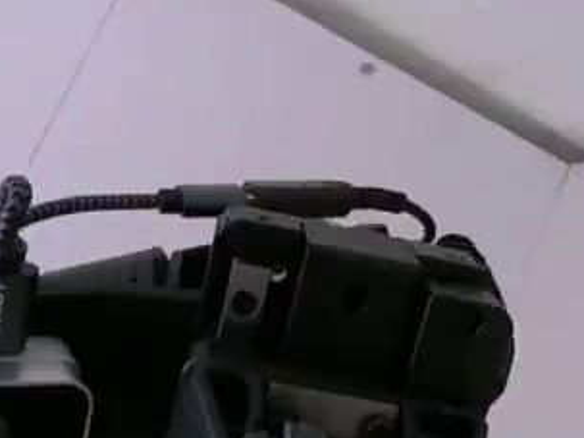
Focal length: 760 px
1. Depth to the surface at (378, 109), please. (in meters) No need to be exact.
~0.93m
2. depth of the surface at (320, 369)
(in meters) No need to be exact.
~0.17m
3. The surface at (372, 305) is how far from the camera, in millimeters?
~168mm
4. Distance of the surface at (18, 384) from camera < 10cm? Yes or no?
No
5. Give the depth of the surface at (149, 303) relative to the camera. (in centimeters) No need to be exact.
~18cm
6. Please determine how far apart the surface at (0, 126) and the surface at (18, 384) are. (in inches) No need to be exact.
~29in
